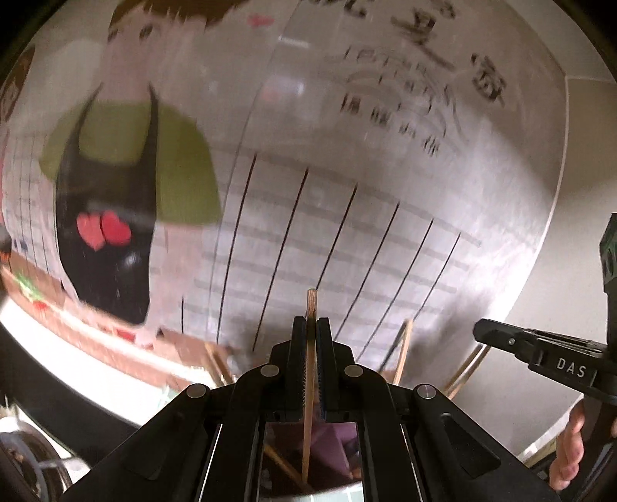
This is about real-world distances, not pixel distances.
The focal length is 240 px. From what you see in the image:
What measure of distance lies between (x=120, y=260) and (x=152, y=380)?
172 millimetres

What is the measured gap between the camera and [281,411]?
66 mm

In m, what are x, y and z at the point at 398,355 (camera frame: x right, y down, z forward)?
(0.113, 0.120, 0.268)

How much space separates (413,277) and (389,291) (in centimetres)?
2.9

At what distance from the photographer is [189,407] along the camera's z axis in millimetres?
56

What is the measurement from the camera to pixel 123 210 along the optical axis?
16.5 cm

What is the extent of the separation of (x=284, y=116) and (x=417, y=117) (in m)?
0.109

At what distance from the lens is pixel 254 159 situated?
163 millimetres

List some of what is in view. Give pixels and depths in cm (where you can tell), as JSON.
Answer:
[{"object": "wooden chopstick", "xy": [311, 305]}, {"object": "purplish holder", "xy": [336, 436], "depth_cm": 20.0}]

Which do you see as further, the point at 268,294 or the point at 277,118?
the point at 268,294

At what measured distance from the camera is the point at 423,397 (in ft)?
0.204

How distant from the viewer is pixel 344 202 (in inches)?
7.23

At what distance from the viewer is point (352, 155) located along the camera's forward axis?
0.168m

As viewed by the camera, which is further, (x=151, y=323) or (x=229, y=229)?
(x=151, y=323)

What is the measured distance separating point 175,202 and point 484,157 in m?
0.290

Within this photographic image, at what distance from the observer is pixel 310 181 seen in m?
0.174

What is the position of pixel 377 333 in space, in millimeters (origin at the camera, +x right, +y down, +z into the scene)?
(75, 80, 247)
